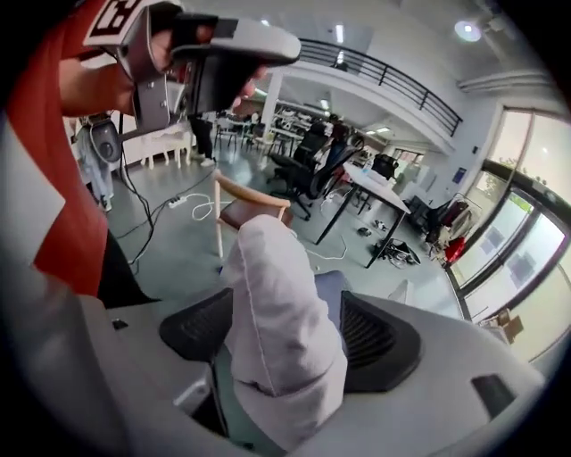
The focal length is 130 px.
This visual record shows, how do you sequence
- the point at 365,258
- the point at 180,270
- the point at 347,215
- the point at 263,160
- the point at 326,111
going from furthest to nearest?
the point at 326,111, the point at 263,160, the point at 347,215, the point at 365,258, the point at 180,270

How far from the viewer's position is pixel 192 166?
207.2 cm

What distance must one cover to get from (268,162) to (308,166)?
1.486 metres

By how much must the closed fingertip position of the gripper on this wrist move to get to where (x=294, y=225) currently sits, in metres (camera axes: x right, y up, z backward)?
(0.127, 0.060, -1.499)

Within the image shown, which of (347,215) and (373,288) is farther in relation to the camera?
(347,215)

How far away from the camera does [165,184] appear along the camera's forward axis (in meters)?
1.544

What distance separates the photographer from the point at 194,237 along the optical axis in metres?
1.122

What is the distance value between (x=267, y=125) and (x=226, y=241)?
4016 mm

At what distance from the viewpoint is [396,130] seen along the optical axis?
3.673 metres

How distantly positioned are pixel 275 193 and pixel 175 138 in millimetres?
2267

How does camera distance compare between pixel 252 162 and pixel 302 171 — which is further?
pixel 252 162

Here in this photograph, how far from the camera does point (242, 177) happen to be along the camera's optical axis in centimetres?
216.7

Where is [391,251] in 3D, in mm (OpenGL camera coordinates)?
(1551, -369, -1645)

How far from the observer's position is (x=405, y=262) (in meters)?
1.604

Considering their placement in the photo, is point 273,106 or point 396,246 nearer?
point 396,246

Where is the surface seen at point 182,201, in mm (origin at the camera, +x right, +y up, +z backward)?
(-1237, 299, -1383)

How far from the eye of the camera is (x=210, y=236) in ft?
3.878

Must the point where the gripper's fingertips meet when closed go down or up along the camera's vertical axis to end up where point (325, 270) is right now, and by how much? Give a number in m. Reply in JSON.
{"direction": "down", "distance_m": 0.372}

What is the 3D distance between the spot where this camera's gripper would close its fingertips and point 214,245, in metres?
1.209

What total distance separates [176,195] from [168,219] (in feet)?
1.416

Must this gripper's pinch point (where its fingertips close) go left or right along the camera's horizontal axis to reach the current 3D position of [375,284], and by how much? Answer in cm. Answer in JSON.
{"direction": "right", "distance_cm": 98.9}

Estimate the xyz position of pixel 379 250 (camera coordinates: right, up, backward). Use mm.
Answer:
(1004, -259, -1242)

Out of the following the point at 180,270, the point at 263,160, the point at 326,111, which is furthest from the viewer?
the point at 326,111

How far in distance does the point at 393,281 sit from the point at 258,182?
7.912ft

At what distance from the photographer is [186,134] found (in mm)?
1962

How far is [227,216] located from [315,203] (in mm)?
1621

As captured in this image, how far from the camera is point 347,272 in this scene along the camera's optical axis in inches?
49.96
